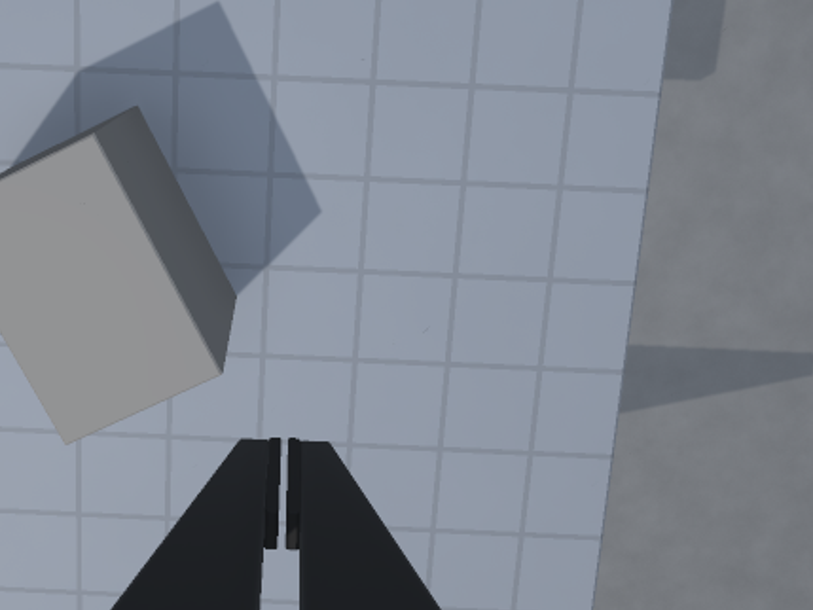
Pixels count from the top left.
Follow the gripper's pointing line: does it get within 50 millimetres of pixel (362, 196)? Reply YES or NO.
YES
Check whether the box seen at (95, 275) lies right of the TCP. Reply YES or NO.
NO
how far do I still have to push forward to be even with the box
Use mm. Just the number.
173
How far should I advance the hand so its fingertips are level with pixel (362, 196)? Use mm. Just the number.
264
